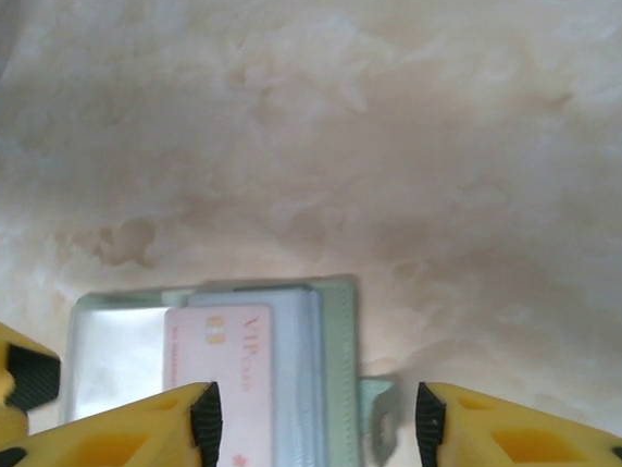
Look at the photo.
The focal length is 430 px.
lens-to-point <555, 431> distance	67 millimetres.
camera-to-point <458, 407> distance	75 millimetres.
point <422, 256> distance to camera	178 millimetres.
